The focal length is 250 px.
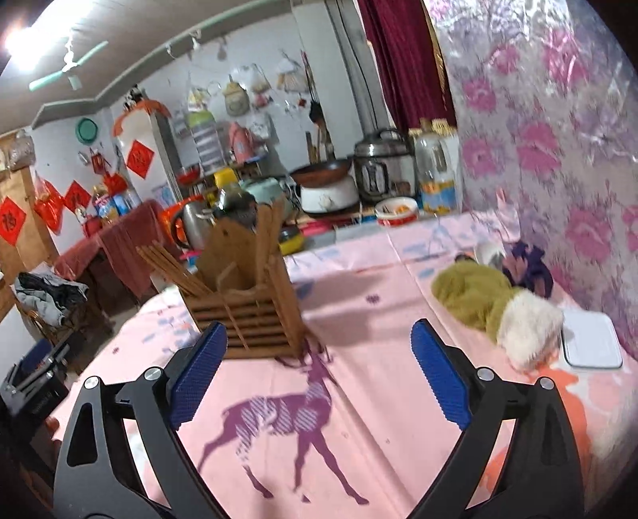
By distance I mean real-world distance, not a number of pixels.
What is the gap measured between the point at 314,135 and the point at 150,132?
1.678 meters

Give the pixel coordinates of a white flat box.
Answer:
(590,343)

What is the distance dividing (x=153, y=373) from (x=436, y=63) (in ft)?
2.439

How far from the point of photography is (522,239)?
41.6 cm

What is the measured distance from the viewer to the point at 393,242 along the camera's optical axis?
21.69 inches

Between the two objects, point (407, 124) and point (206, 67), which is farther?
point (206, 67)

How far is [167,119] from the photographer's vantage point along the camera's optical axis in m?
1.990

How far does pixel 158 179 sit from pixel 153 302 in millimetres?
2023

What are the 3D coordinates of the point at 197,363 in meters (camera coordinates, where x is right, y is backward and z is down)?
(-0.046, -0.077, 0.040)

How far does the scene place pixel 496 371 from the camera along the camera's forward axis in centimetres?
19.7

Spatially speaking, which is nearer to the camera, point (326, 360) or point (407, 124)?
point (326, 360)

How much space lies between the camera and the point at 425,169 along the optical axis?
62.7cm

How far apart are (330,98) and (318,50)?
510mm

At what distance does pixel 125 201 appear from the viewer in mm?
1538

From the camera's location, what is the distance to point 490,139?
1.361 ft

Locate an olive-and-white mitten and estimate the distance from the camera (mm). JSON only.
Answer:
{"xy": [491, 304], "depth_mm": 234}

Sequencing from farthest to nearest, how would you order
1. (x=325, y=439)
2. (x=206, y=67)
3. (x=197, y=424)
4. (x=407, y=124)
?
(x=206, y=67) → (x=407, y=124) → (x=197, y=424) → (x=325, y=439)

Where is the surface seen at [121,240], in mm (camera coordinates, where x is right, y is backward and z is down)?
(-1463, -1374, -106)

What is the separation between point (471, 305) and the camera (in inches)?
9.95
